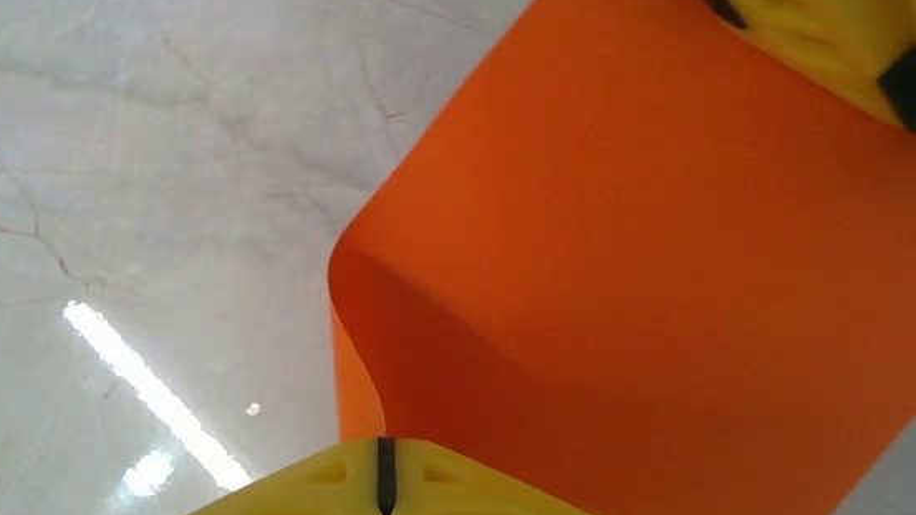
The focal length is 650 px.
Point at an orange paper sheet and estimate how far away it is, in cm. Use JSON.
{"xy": [626, 287], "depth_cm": 11.9}
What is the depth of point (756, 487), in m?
0.112
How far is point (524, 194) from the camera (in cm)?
12.3
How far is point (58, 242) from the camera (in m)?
0.140
